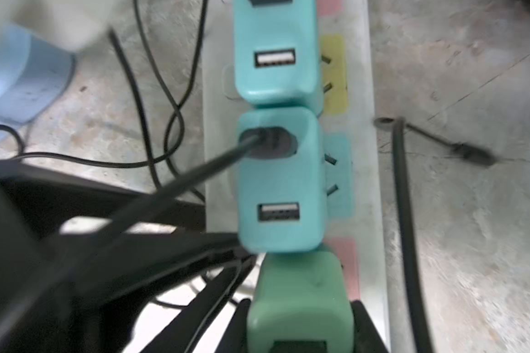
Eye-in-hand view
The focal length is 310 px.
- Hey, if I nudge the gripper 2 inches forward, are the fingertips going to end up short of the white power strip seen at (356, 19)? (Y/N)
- Y.
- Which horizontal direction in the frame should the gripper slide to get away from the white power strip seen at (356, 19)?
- Left.
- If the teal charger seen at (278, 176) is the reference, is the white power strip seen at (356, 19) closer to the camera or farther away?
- Farther.
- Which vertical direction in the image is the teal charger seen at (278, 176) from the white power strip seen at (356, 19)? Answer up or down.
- Down.
